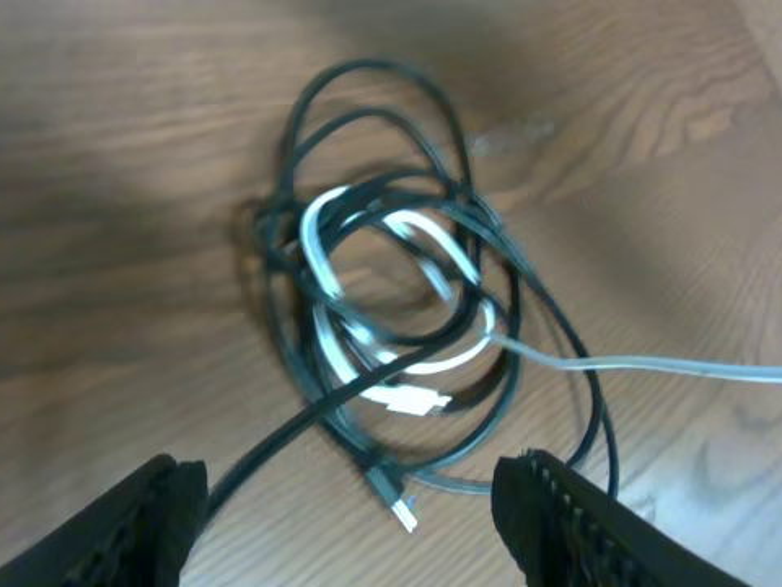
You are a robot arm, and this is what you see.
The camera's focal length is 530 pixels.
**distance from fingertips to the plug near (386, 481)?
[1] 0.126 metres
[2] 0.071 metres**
[1]

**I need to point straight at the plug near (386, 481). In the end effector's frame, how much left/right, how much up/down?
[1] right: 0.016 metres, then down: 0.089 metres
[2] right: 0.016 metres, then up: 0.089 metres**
[1]

